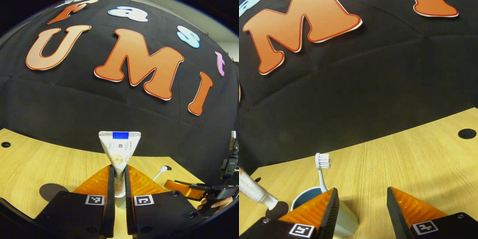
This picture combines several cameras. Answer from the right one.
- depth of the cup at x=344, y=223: 0.17 m
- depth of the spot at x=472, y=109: 0.42 m
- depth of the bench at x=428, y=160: 0.31 m
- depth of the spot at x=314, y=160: 0.54 m
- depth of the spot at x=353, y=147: 0.52 m
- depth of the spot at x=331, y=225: 0.08 m
